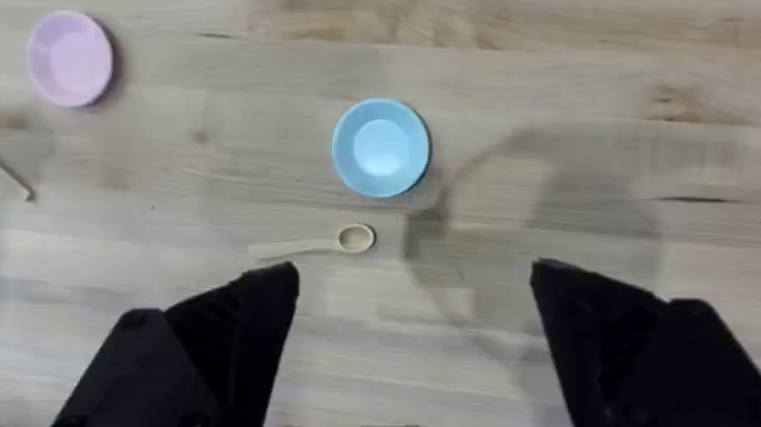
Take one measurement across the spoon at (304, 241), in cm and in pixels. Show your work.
Physical size ≈ 11.0 cm
Opposite edges: (251, 245), (375, 237)
Size in pixels = √((375 - 251)² + (245 - 237)²) = 124 px
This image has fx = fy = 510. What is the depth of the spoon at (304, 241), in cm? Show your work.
Depth = focal length × physical size / size in pixels = 510 × 11.0 / 124 = 45.2 cm
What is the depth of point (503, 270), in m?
0.420
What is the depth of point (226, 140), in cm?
43.6
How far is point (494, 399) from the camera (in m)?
0.435
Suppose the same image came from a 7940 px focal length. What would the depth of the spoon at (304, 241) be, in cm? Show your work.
Depth = focal length × physical size / size in pixels = 7940 × 11.0 / 124 = 704.4 cm
